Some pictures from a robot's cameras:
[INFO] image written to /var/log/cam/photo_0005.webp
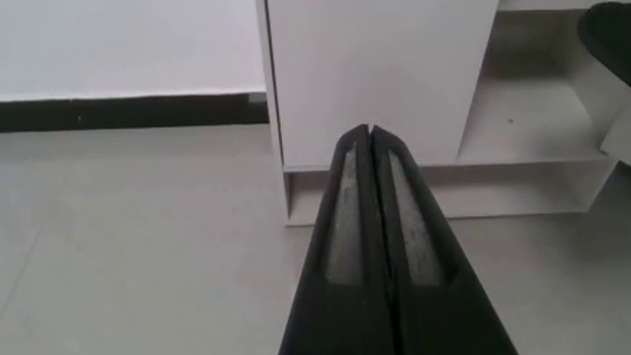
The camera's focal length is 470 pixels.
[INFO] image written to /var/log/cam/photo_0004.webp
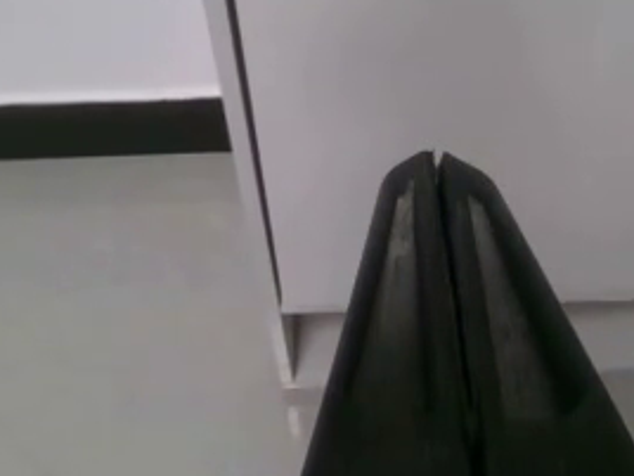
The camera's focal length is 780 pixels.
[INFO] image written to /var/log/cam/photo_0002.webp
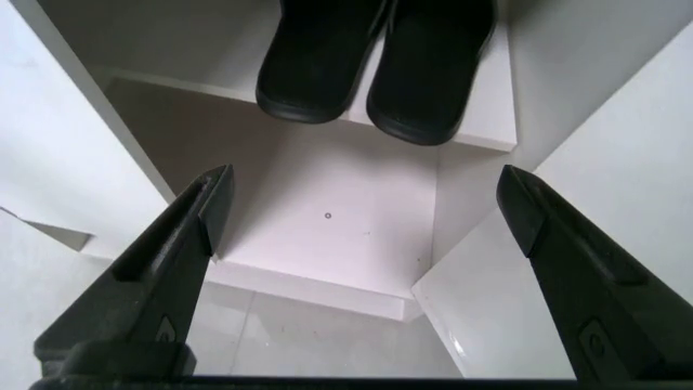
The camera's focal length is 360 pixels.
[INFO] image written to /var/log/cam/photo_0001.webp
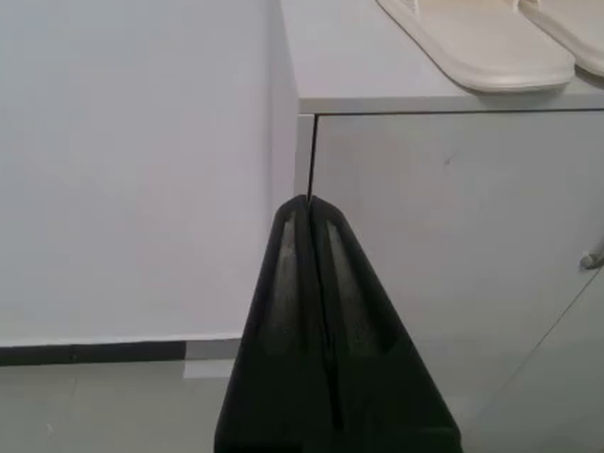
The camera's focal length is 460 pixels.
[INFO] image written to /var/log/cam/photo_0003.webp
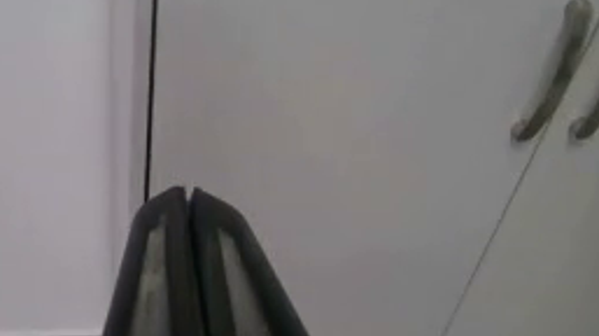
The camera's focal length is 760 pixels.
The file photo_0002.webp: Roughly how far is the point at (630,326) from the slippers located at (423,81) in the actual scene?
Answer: Roughly 20.5cm.
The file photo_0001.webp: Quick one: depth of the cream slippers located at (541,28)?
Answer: 26.2cm.
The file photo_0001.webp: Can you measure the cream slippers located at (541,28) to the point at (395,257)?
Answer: Around 15.1cm.
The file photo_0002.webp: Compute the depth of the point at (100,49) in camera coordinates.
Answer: Looks like 29.0cm.
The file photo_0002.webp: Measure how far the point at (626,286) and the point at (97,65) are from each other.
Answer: Roughly 35.4cm in a straight line.
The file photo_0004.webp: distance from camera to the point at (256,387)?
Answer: The depth is 56.2cm.
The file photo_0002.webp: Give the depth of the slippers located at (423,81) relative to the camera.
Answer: Approximately 24.6cm.
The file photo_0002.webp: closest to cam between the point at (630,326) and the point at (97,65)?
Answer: Pretty sure it's the point at (630,326).
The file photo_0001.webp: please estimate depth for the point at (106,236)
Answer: Estimated at 58.8cm.
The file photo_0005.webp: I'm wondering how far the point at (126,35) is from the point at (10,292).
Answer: I get 37.7cm.
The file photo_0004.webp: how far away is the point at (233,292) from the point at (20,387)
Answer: That's roughly 16.3cm.
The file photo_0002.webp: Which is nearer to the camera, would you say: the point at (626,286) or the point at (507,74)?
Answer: The point at (626,286) is closest.
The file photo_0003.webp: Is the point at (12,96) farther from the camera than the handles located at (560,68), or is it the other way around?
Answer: I'd go with the point at (12,96).
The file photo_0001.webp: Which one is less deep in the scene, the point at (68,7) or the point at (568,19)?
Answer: It's the point at (568,19).
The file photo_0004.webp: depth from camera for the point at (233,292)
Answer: It's about 60.1cm away.
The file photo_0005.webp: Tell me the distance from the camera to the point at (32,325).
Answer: It's 57.7cm away.
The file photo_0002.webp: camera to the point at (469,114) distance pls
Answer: 24.3cm from the camera.
